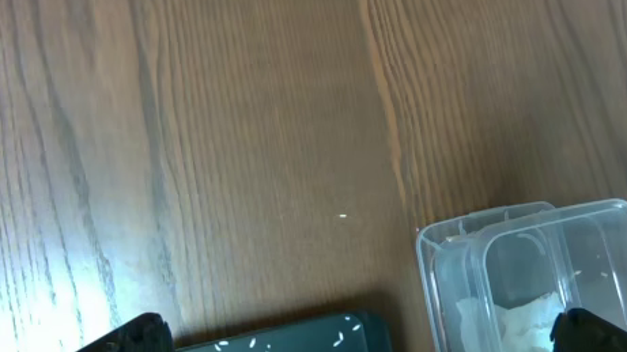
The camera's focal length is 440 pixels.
Camera distance of the spot at (586, 298)? Report lengths in millimetres. Roughly is fine. Write numbers in words.
Three hundred fifty-two millimetres
Estimate the distance between the camera and the black tray seen at (377, 340). Report lengths in millimetres. Roughly is fine. Write numbers in words.
Three hundred sixty-one millimetres
For this image, is the spot at (510, 122) less than 700 millimetres away from the camera? (Y/N)
Y
Would you say the spot at (340, 220) sits under 200 millimetres away from the camera? (Y/N)
N
Is the camera more than 300 millimetres away from the spot at (426, 40)? (Y/N)
Y
Work out how far the spot at (426, 40) is from the black tray seen at (377, 340). Report lengths in millimetres. Roughly is fine. Write numbers in words.
Two hundred seventy-eight millimetres
How far is the spot at (401, 245) from me, looking through this camera? Report lengths in millimetres. Roughly is fine. Write numbers in words.
Three hundred eighty millimetres
Estimate how far from the lens the spot at (339, 252) is. Report lengths in millimetres. Roughly is fine. Write numbers in words.
Three hundred seventy-three millimetres
